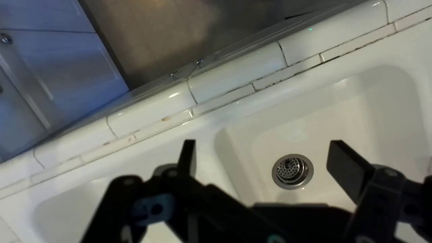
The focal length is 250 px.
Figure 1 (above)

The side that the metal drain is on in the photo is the right.
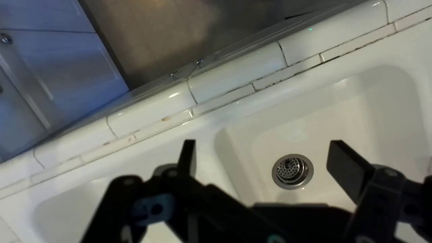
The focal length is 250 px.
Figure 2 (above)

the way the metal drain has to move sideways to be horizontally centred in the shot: left.
